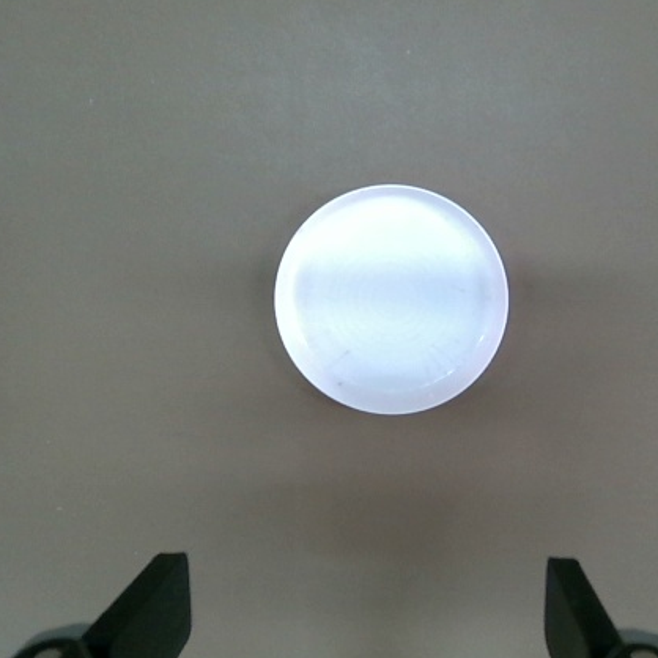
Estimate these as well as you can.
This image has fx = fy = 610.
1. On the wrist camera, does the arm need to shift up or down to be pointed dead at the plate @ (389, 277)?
Up.
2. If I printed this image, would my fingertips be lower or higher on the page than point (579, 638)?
Higher.
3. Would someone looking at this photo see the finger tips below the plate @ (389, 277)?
Yes.
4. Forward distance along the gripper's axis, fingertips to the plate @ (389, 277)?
34 centimeters.
